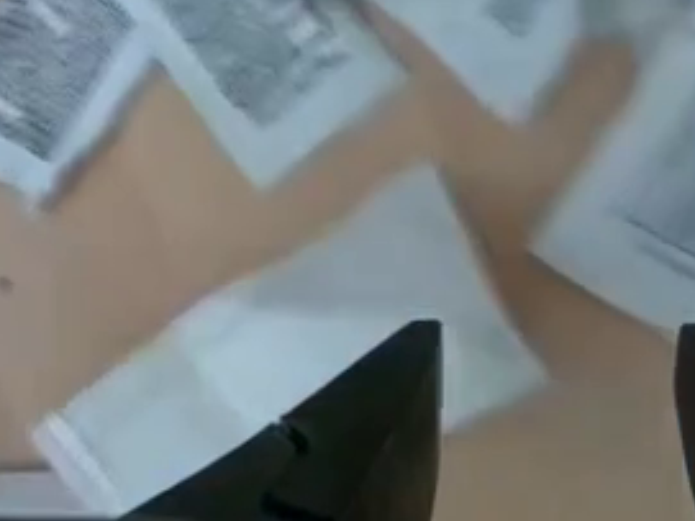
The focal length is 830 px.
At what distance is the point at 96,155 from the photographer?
0.472 feet

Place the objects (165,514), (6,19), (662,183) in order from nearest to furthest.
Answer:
(165,514)
(662,183)
(6,19)

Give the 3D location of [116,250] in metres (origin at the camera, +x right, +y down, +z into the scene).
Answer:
(-0.038, -0.002, 0.147)

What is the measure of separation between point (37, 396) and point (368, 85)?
86 mm

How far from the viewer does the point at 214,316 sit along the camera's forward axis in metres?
0.142

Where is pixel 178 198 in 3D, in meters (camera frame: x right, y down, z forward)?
(-0.026, -0.010, 0.140)

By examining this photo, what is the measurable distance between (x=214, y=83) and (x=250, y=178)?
1.5 cm

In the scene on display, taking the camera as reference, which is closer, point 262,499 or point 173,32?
point 262,499

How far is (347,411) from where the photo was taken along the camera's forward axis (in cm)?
8.0

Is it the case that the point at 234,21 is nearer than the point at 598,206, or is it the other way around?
the point at 598,206

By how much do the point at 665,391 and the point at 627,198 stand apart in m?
0.030

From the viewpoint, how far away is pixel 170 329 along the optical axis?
0.147m

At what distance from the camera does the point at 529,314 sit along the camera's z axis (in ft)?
0.391

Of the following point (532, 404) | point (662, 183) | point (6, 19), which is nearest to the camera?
point (662, 183)

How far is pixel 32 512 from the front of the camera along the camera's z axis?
0.164 m

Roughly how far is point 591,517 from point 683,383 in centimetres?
3.4

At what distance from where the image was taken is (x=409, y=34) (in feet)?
0.385

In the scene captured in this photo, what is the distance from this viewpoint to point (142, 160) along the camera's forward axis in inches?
5.54

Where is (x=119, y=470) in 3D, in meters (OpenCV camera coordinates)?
(-0.040, 0.037, 0.158)

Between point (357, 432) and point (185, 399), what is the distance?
0.259 ft

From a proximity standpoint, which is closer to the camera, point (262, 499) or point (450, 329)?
point (262, 499)

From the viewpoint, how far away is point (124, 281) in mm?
148

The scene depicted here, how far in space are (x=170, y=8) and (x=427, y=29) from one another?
42mm
